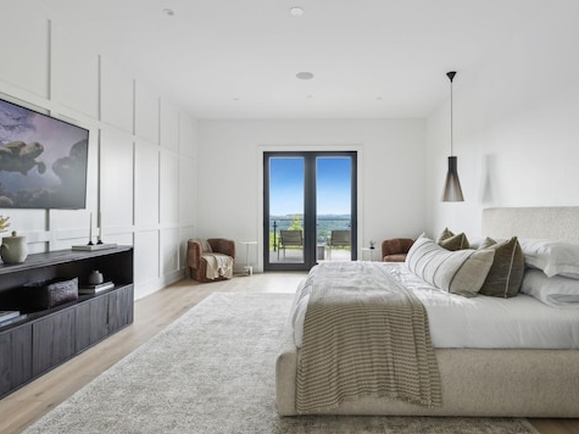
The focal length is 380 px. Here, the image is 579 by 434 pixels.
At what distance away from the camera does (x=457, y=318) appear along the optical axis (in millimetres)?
1980

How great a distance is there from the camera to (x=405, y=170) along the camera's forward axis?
264 inches

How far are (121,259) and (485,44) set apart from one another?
4.27m

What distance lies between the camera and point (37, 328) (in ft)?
8.67

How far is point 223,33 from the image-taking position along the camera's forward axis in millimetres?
3633

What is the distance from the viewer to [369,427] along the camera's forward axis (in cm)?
190

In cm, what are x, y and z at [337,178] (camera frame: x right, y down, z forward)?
(90, -72, 694)

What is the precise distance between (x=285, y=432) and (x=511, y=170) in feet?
10.3

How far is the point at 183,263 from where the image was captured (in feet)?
21.0

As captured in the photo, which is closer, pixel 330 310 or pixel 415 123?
pixel 330 310

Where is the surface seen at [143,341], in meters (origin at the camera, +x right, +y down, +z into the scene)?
(-1.25, 1.08, 3.36)

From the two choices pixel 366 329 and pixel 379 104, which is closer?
pixel 366 329

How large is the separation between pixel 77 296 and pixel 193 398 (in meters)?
1.53

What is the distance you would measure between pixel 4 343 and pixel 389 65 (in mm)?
4277

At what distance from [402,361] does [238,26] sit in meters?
3.13

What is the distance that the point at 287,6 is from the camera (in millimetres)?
3113

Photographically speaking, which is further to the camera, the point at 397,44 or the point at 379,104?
the point at 379,104

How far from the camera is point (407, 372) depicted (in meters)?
1.91

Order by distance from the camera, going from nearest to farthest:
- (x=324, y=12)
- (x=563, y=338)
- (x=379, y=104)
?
(x=563, y=338)
(x=324, y=12)
(x=379, y=104)

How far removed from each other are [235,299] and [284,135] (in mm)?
3331

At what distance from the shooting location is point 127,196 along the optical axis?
4644mm

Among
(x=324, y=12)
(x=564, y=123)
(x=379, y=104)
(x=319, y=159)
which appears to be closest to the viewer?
(x=564, y=123)

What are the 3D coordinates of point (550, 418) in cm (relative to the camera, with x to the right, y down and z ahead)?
(139, 107, 191)
